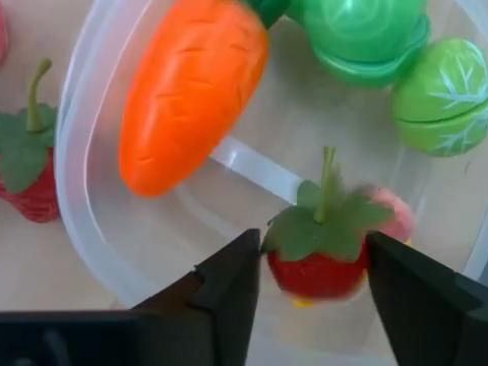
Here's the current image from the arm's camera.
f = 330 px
Suppose the picture is spun 180°: on which side of the red strawberry at (317, 273) does the orange carrot at (191, 92) land, left or right?
Answer:
right
The gripper is over the orange carrot at (191, 92) and must go to the red strawberry at (317, 273). Which way across the image should it move, left or right?
Answer:
right
